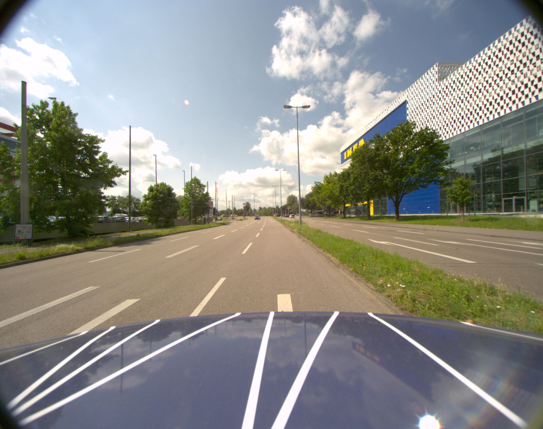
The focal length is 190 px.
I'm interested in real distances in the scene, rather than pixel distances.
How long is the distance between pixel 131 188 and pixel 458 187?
3514 cm

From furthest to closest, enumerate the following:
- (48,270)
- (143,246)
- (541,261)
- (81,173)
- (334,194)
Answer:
(334,194) > (81,173) > (143,246) > (48,270) > (541,261)

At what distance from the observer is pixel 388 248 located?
8.32 metres

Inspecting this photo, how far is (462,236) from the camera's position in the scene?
1297 centimetres

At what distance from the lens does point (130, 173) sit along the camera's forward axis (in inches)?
793

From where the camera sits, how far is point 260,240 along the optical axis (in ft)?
41.2

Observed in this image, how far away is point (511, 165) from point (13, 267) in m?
65.4

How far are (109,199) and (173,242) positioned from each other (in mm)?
6940

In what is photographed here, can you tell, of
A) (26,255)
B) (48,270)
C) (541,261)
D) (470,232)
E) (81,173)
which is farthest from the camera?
(81,173)

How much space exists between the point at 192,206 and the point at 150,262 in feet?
102

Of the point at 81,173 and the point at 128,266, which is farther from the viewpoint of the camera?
the point at 81,173

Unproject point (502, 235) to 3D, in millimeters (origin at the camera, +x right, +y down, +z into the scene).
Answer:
(14776, 1241, 12262)

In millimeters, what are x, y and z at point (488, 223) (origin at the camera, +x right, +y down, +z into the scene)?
(20545, 623, 18186)

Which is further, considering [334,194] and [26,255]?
[334,194]

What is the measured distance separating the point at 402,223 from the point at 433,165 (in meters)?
8.91

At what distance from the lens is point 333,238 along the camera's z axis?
10198mm

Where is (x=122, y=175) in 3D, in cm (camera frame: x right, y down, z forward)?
(-1288, -354, 1642)

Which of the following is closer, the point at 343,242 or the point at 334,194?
the point at 343,242

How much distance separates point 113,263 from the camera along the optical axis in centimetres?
754

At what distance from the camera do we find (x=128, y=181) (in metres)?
20.0

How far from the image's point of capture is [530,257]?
653 centimetres

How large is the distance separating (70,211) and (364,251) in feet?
59.7

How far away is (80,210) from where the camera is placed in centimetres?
1384
